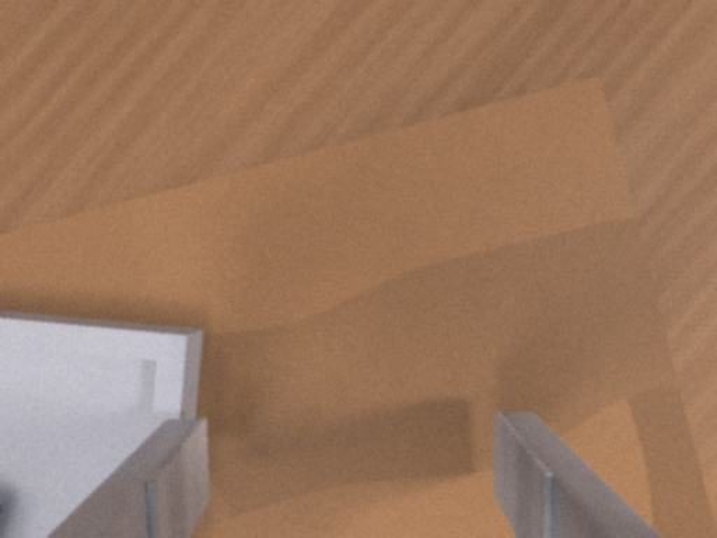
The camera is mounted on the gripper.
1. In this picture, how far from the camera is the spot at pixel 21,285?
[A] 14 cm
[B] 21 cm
A
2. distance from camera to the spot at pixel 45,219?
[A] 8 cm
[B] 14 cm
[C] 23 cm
B
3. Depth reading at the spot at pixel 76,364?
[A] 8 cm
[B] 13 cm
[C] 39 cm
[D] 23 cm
B
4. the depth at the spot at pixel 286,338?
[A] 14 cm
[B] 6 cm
A
